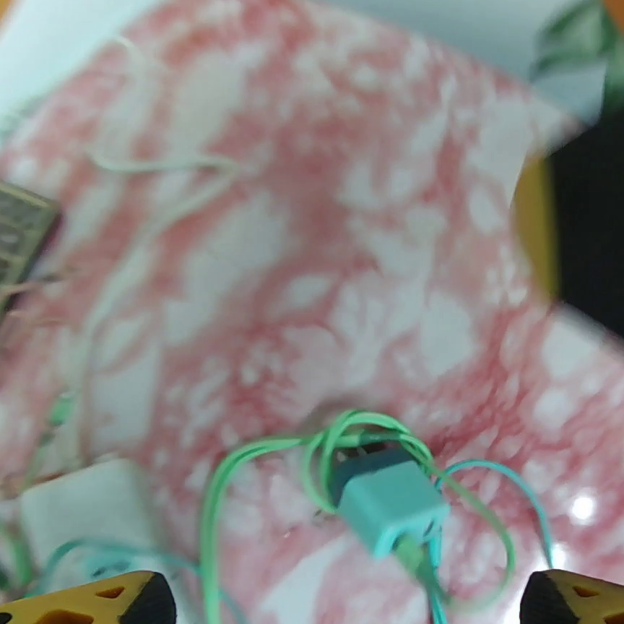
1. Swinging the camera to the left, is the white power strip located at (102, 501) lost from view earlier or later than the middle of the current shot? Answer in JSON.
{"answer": "later"}
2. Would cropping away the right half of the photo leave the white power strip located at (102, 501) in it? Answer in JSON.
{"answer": "yes"}
